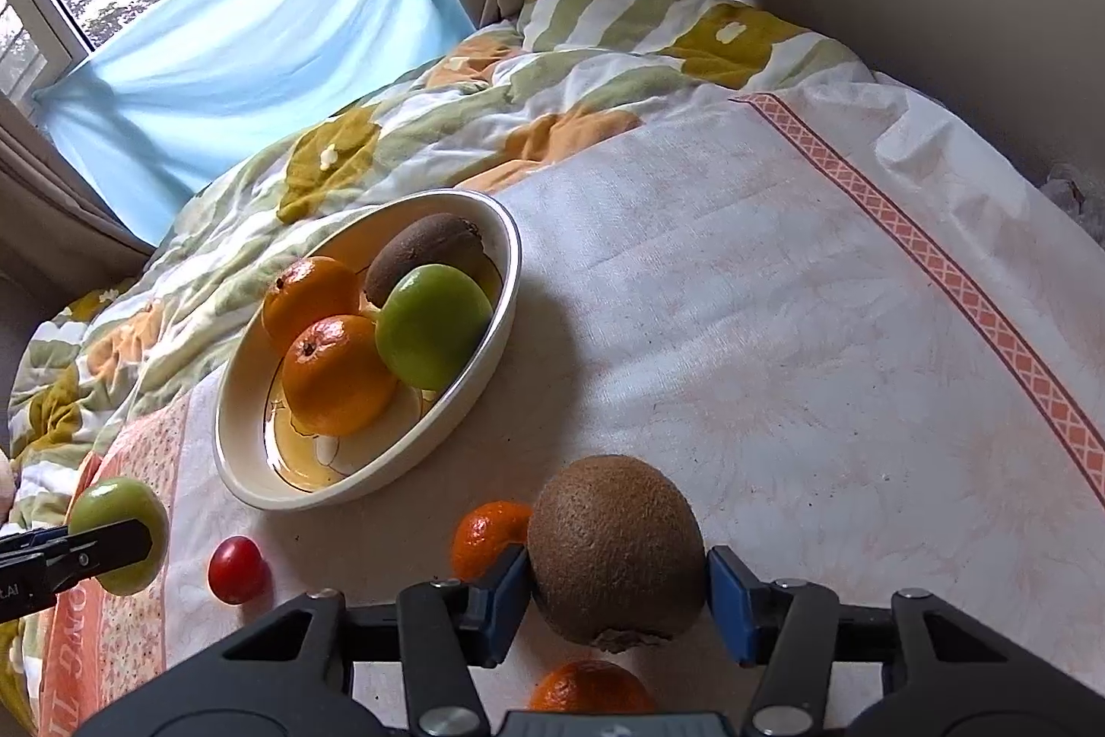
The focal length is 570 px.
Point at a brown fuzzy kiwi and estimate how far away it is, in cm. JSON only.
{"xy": [615, 540], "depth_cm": 12.6}
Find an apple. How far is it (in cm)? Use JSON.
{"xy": [434, 320], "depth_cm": 21.5}
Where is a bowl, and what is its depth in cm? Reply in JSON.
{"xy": [239, 458], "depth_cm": 25.0}
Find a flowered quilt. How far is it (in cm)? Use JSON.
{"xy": [531, 66], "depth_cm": 72.2}
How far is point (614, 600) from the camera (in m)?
0.123
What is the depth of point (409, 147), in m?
0.722
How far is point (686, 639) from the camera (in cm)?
17.2
